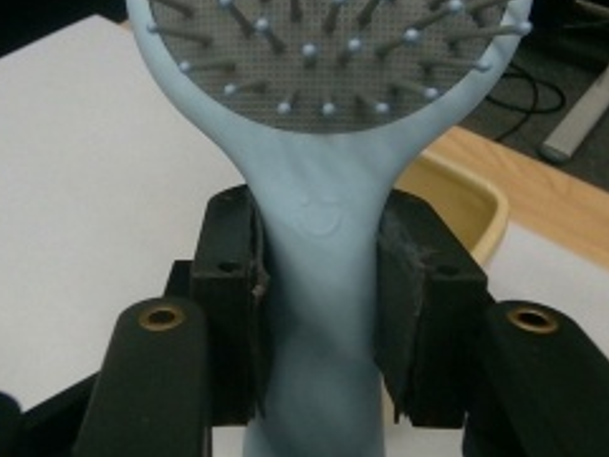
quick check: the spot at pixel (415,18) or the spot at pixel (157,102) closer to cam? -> the spot at pixel (415,18)
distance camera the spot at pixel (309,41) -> about 0.081 meters
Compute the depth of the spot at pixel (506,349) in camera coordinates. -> about 0.065 meters
